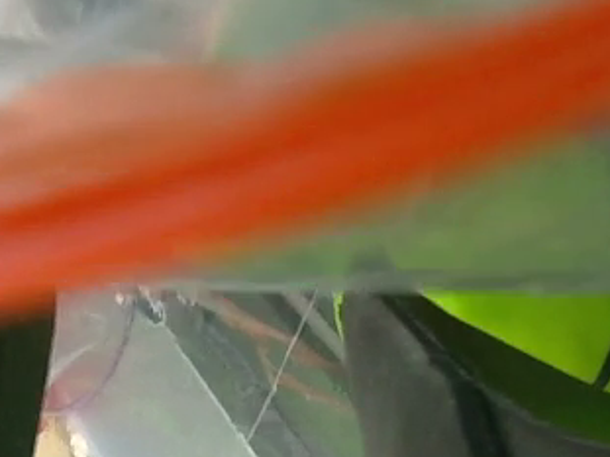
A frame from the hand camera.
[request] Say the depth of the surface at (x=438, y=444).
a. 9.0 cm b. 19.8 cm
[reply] a
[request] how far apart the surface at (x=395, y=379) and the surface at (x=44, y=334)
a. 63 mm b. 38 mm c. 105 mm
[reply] a
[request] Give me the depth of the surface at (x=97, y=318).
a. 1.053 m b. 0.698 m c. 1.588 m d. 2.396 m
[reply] b
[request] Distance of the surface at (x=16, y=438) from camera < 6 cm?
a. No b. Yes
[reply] a
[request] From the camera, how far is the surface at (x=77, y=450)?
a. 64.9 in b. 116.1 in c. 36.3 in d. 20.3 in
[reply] c
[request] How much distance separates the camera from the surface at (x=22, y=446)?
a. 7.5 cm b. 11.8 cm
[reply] b
